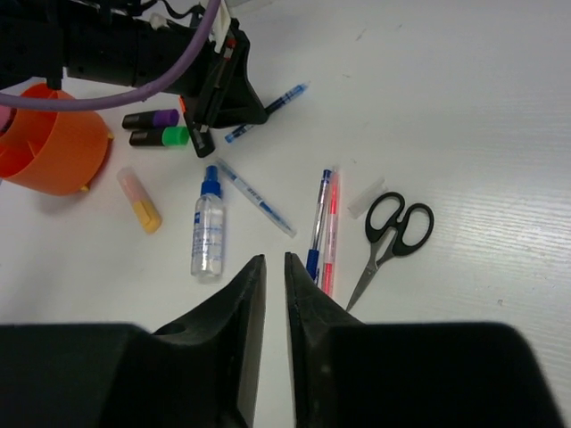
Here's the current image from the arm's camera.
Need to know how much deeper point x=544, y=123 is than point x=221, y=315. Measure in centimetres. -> 20.9
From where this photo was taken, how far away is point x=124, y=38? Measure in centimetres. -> 27.5
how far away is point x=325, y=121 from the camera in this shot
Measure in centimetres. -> 38.6
